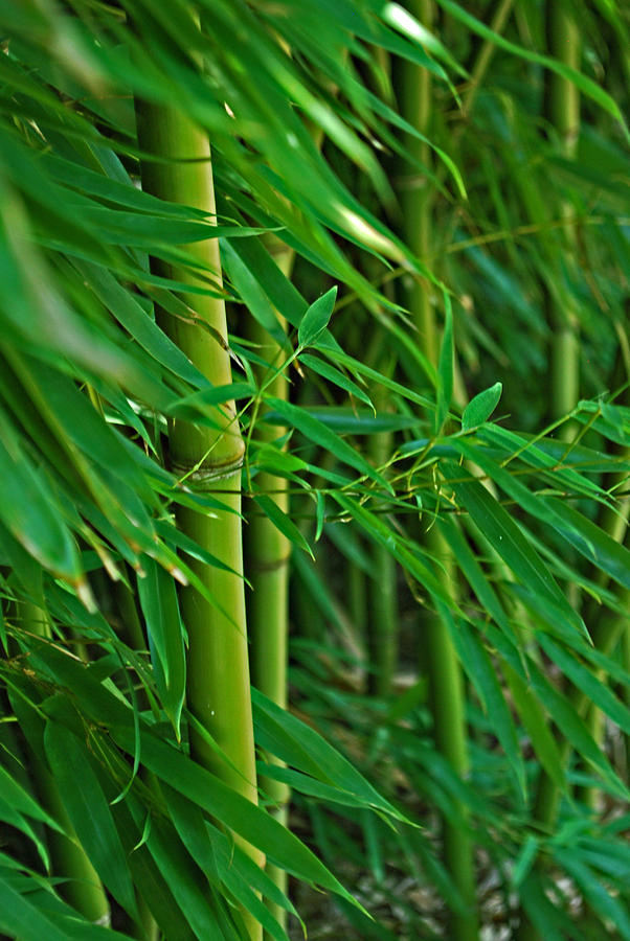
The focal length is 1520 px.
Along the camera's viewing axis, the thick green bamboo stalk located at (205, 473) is 80.2 centimetres out.
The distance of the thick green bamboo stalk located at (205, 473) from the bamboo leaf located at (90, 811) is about 19.1 centimetres.
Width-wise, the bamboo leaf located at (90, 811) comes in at 2.1 centimetres.
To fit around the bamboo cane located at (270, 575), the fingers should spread 2.6 centimetres.
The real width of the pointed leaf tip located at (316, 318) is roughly 1.2 centimetres.
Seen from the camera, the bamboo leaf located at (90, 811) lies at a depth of 80.8 centimetres.
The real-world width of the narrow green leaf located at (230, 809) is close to 1.7 centimetres.
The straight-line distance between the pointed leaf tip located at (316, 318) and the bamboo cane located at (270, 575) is 32.5 centimetres.
